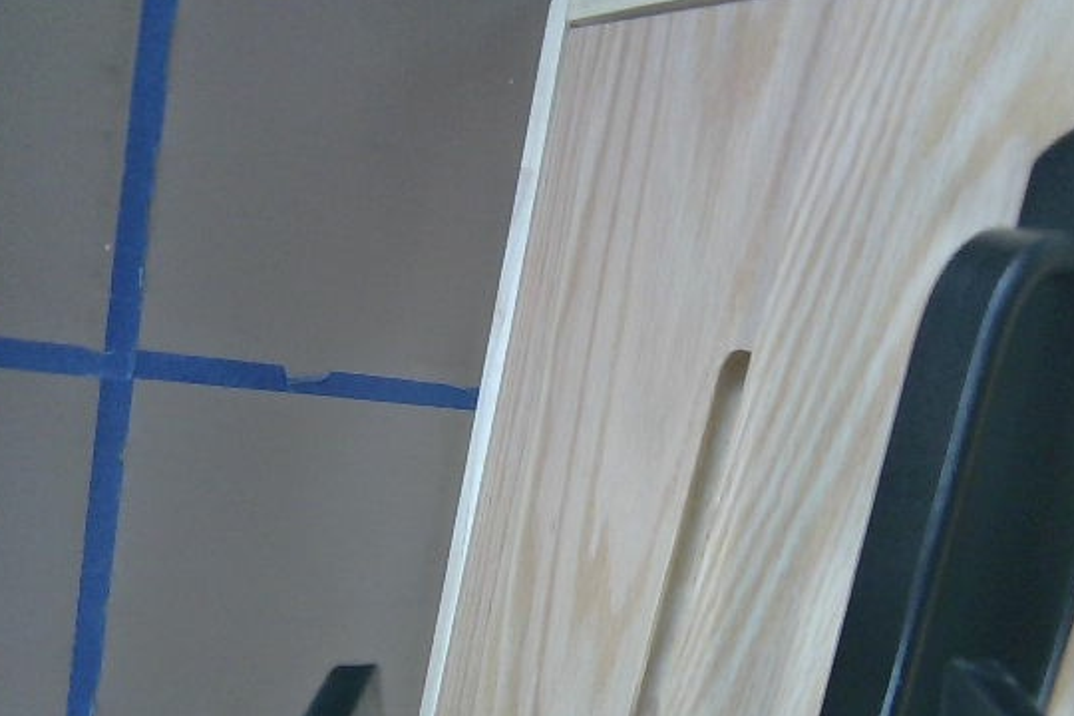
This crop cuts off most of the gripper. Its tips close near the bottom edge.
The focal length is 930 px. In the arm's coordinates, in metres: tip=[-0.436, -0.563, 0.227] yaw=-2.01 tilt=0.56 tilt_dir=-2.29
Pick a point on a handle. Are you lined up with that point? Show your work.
Handle: at (975, 587)
Where the gripper would land: (317, 390)
Error right in the image ≈ 0.041 m
Error up in the image ≈ 0.020 m (as if seen from straight overhead; perspective puts the point's pixel below the landing spot)
Image right, in the arm's axes = (cos(yaw), sin(yaw)) = (cos(-2.01), sin(-2.01)) = (-0.425, -0.905)
Image up, in the arm's axes = (-sin(yaw), cos(yaw)) = (0.905, -0.425)
Move = error right · image right + error up · image up = 0.041 · (-0.425, -0.905) + 0.020 · (0.905, -0.425) = (0.001, -0.046) m
Target = tip + move = (-0.436, -0.563) + (0.001, -0.046) = (-0.435, -0.609) m
Length of the move = √(0.001² + (-0.046)²) = 0.046 m
Lined up (within 0.02 m)? 0.046 ≥ 0.02, so no
